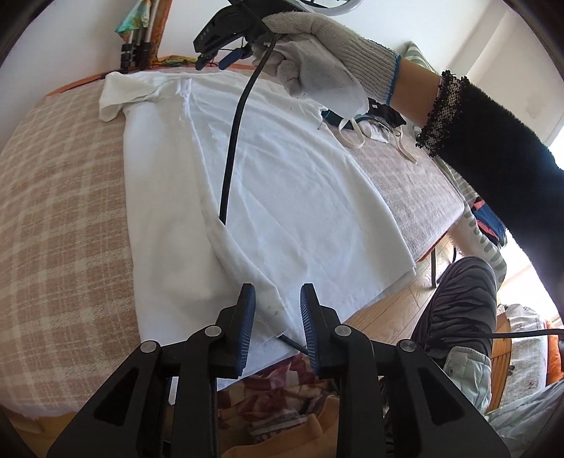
**Which is nearest the camera out of the surface at (401,216) and the white T-shirt located at (267,169)?**
white T-shirt located at (267,169)

**Guess how far the surface at (304,407) is from the lens. Report lengths in cm.**
37.7

**Can you tell me whether the surface at (217,117) or the surface at (391,307) is closer to the camera?**
surface at (217,117)

**Camera-to-surface at (386,76) range (cm)?**
13.9

**The surface at (422,88) — depth (cm)?**
12.9

